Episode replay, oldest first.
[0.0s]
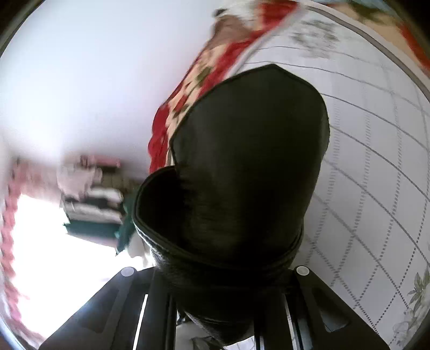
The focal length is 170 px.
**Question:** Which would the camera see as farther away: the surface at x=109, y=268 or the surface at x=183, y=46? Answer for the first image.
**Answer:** the surface at x=109, y=268

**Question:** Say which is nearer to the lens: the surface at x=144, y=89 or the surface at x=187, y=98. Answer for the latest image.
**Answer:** the surface at x=187, y=98

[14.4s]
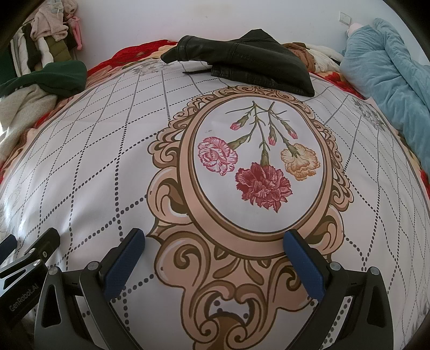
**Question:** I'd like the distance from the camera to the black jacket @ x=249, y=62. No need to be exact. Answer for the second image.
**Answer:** 11 inches

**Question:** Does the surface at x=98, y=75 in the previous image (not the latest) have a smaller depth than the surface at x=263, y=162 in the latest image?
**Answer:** no

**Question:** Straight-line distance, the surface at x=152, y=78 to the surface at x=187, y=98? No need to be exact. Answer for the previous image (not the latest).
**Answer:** 19 inches

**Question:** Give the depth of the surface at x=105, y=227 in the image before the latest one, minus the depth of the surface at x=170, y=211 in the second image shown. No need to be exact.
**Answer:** 50 inches

